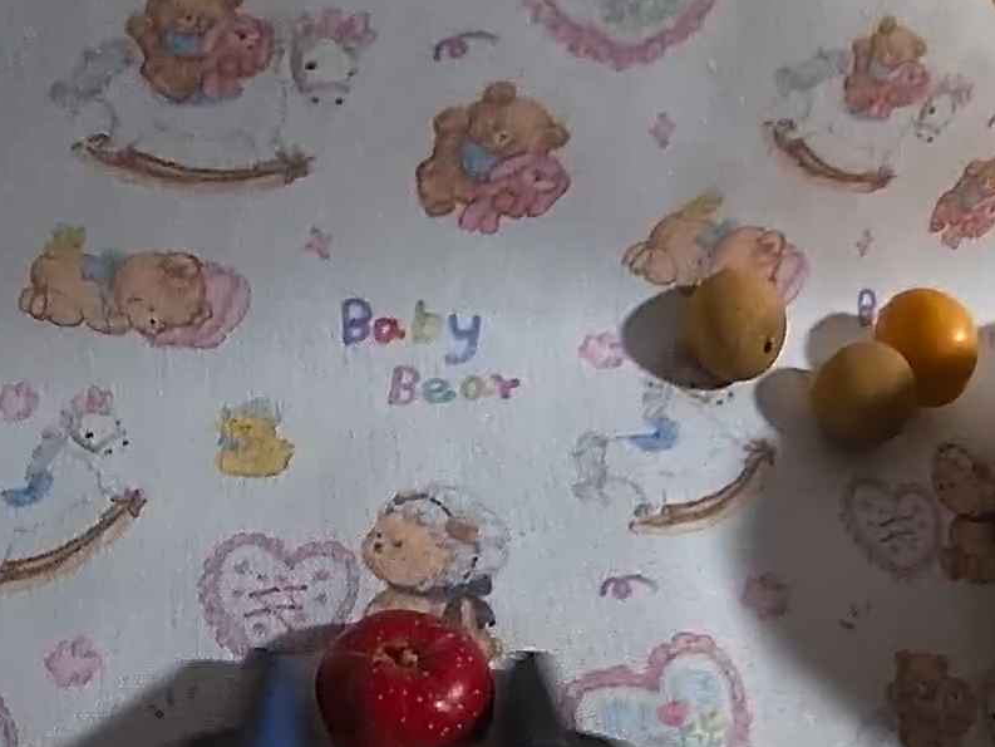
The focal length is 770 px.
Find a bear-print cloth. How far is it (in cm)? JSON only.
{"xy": [146, 339], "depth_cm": 16.0}
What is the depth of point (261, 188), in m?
0.138
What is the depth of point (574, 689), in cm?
13.0
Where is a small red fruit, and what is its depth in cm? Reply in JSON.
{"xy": [405, 691], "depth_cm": 11.2}
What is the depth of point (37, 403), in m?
0.160
